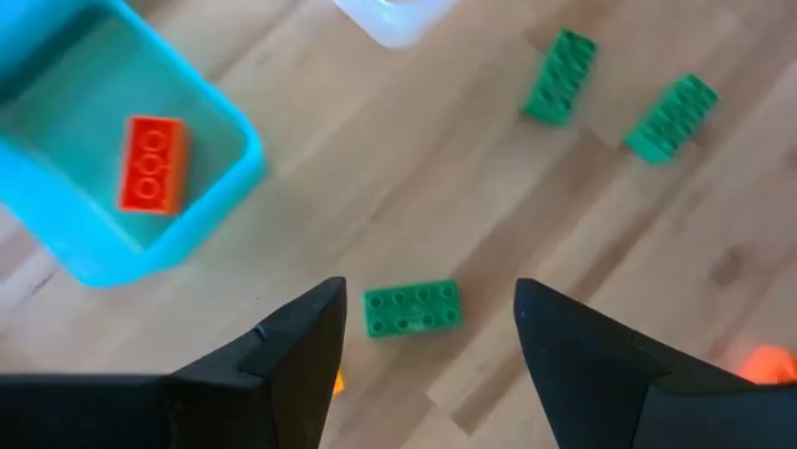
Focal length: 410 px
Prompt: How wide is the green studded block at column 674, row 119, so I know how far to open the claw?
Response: Approximately 0.033 m

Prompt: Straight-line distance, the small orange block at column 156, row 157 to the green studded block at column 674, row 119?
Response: Approximately 0.362 m

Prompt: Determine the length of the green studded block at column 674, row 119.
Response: Approximately 0.068 m

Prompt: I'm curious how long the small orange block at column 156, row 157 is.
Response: Approximately 0.064 m

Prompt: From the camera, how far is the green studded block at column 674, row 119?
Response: Approximately 0.288 m

